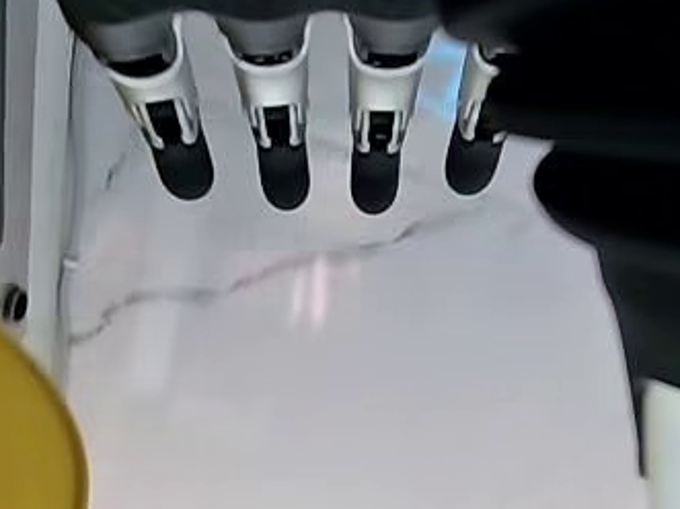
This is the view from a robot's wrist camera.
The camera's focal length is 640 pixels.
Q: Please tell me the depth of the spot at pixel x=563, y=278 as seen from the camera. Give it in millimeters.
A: About 575 millimeters from the camera.
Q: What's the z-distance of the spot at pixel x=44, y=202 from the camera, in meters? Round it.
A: That's 0.50 meters.
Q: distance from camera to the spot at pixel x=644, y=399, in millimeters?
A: 78 millimeters from the camera.
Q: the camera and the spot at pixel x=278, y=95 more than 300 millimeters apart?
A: No.
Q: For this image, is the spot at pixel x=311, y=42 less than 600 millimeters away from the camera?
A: Yes.
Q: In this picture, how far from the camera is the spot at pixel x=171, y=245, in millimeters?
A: I'd estimate 560 millimeters.
